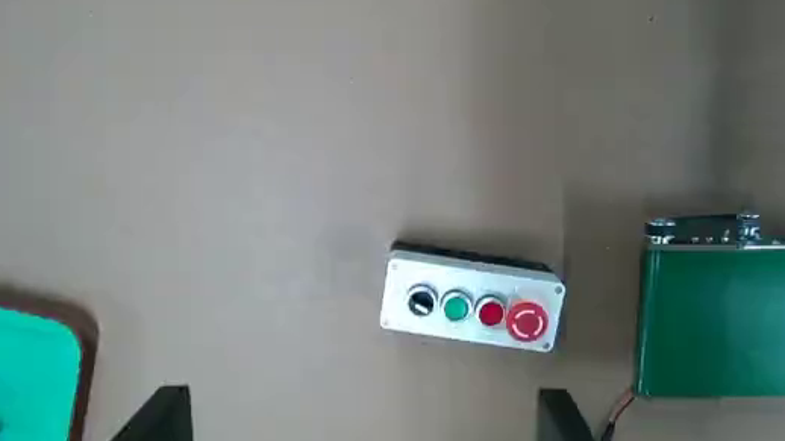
> Ignoring left-right and up-down, how far ahead of the fingers along the gripper's pointing direction is the red button at (526, 320), in millimeters?
380 mm.
> Along the line the hand is pointing, how far ahead of the fingertips does the green button at (455, 308) lie, in millimeters?
389 mm.
> Should you shift left or right to be lined up with the green button at (455, 308)?
Right.
> What's the left-right separation from the fingertips to the red button at (526, 320), in millimeters?
119 mm to the right.
